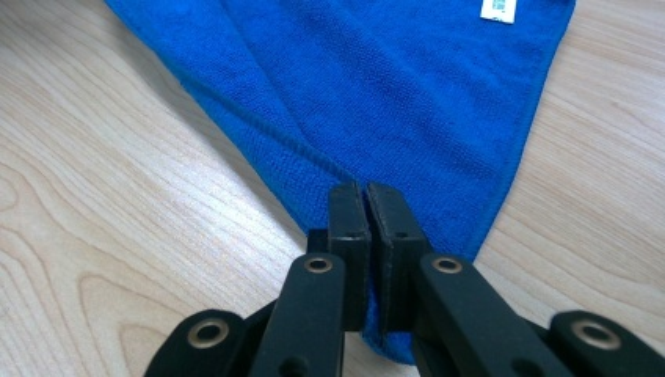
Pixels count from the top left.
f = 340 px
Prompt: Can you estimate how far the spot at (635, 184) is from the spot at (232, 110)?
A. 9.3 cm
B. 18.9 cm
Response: B

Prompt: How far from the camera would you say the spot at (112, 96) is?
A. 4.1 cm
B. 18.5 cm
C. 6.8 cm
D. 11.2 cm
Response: B

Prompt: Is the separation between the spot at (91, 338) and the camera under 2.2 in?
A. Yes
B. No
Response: B

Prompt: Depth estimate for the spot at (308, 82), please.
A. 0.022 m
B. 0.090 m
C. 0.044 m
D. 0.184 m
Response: D

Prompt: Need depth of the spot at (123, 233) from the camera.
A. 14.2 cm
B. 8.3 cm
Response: A

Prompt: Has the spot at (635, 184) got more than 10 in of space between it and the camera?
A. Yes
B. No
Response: B

